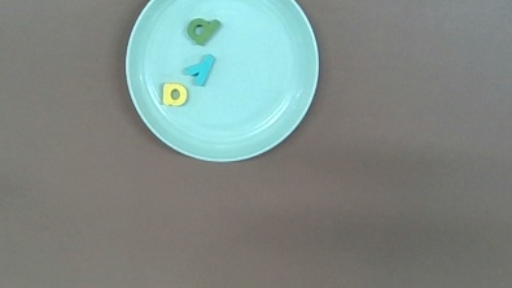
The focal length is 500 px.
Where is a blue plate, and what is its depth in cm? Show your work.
Location: (254, 96)
Edge pixels: (126, 65), (318, 65)
Apparent size = 318 - 126 = 192 px
Actual size: about 19.8 cm
Depth = focal length * actual size / apparent size = 500 * 19.8 / 192 = 51.6 cm
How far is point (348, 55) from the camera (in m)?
0.545
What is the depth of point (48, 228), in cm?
58.0
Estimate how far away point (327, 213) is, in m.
0.588
